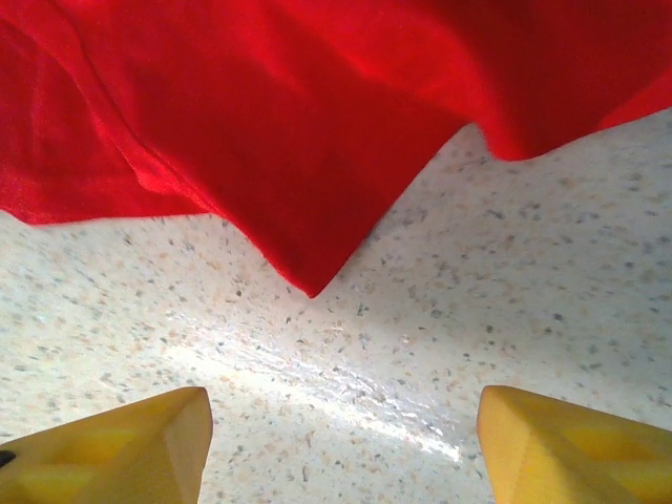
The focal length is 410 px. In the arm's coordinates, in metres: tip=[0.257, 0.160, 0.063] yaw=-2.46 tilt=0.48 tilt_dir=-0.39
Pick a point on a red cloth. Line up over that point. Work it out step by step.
Red cloth: pixel (286, 118)
Going straight down, the gripper lands at: (379, 347)
Gap right in the image ≈ -0.026 m
Gap up in the image ≈ 0.077 m
Image right, in the arm's axes = (cos(yaw), sin(yaw)) = (cos(-2.46), sin(-2.46)) = (-0.777, -0.630)
Image up, in the arm's axes = (-sin(yaw), cos(yaw)) = (0.630, -0.777)
Move = gap right × image right + gap up × image up = -0.026 × (-0.777, -0.630) + 0.077 × (0.630, -0.777) = (0.069, -0.043) m
New position = tip + move = (0.257, 0.160) + (0.069, -0.043) = (0.326, 0.117) m
Length of the move = √(0.069² + (-0.043)²) = 0.081 m
Lined up before the move (within 0.02 m)? 0.081 ≥ 0.02, so no
